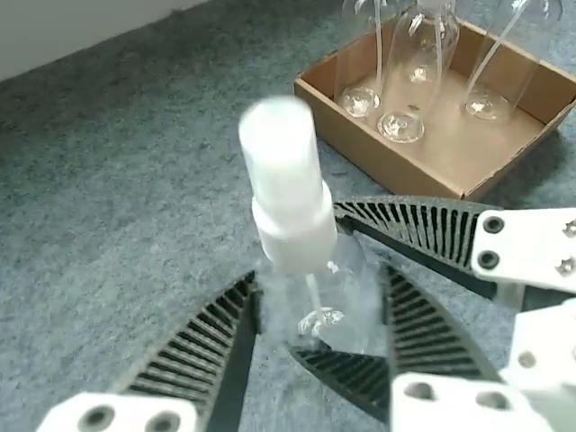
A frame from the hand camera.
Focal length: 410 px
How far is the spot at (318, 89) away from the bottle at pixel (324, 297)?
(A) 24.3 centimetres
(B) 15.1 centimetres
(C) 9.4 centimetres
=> A
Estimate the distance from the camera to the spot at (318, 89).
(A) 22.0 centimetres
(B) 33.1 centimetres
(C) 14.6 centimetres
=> B
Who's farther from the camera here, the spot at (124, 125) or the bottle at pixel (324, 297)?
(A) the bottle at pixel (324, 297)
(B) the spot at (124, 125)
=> B
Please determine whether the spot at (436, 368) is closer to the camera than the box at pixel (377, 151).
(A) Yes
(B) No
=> A
